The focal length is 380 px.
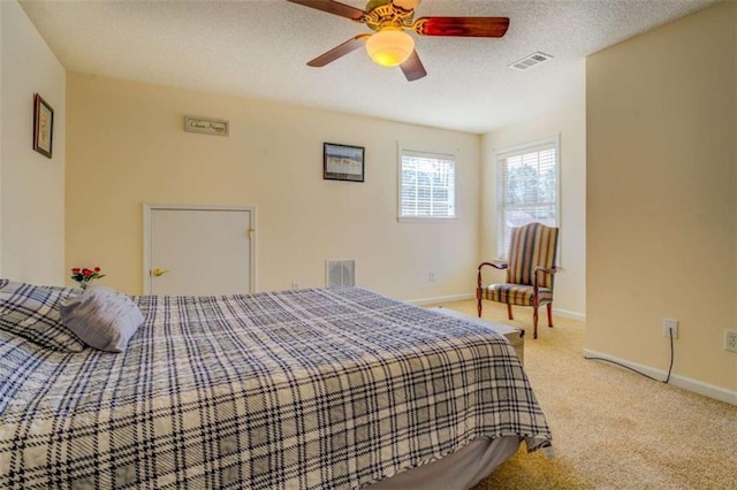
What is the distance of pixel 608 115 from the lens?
281cm

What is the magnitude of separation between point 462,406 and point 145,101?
11.9 feet

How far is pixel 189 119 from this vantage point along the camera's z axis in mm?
3578

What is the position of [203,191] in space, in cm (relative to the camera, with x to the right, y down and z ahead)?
(-158, -51, 365)

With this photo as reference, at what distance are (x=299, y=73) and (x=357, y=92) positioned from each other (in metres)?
0.65

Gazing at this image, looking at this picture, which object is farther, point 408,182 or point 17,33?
point 408,182

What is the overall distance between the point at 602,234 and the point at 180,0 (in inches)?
126

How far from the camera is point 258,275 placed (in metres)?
3.89

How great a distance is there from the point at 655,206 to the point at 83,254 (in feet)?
14.5

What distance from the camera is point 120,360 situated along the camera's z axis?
48.6 inches

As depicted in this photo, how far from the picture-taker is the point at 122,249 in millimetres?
3391

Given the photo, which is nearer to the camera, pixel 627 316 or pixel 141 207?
pixel 627 316

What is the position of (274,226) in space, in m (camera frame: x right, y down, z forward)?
(-0.97, -0.20, 3.97)

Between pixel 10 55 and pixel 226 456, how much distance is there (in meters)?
2.60

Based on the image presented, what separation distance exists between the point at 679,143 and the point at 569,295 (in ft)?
7.27

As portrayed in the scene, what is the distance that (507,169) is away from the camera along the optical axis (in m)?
5.01

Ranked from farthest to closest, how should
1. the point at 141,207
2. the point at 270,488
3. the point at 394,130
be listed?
the point at 394,130 → the point at 141,207 → the point at 270,488

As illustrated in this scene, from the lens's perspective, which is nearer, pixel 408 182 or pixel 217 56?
pixel 217 56

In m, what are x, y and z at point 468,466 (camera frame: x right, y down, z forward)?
(0.36, 0.81, 1.39)

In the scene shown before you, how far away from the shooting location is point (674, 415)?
209 centimetres

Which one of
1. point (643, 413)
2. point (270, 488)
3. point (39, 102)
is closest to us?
point (270, 488)

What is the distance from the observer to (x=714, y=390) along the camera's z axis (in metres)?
2.30

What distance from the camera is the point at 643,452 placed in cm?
175
